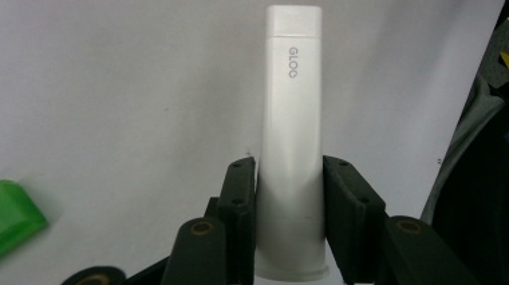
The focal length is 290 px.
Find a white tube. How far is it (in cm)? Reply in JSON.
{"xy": [289, 221], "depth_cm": 7.8}
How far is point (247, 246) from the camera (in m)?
0.067
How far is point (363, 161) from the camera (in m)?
0.157
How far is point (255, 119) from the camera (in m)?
0.149
